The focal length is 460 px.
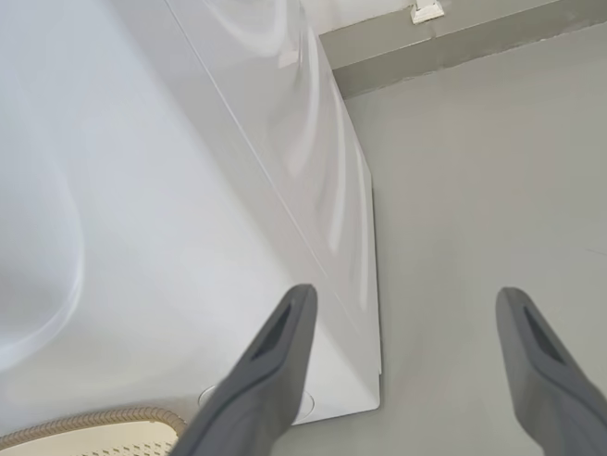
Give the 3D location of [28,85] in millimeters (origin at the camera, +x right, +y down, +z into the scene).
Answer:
(-126, -66, 233)

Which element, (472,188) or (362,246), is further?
(472,188)

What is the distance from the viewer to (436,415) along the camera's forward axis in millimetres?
415

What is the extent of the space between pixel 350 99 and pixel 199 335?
705 millimetres

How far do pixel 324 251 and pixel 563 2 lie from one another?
72.0cm

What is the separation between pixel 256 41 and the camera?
0.358m

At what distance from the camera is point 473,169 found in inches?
24.88

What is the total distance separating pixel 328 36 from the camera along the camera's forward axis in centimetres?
99.9

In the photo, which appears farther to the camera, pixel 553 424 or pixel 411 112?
pixel 411 112

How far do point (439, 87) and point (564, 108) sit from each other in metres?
0.259

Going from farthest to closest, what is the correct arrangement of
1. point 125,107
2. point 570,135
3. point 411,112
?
point 411,112, point 570,135, point 125,107

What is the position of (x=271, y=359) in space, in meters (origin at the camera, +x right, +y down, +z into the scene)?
(-0.005, 0.023, 0.084)

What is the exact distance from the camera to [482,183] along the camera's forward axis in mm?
604

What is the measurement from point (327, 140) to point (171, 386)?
0.912 ft

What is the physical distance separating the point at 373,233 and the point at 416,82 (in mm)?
428

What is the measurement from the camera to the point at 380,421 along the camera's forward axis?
43.8 centimetres

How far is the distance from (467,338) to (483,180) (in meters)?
0.254

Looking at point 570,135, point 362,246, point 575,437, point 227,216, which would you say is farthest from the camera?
point 570,135

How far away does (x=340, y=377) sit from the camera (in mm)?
395

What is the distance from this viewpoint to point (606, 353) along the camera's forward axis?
0.374 m

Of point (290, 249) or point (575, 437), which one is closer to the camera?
point (575, 437)

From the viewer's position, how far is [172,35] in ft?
0.796

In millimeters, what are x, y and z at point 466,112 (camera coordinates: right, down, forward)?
(277, -197, 743)
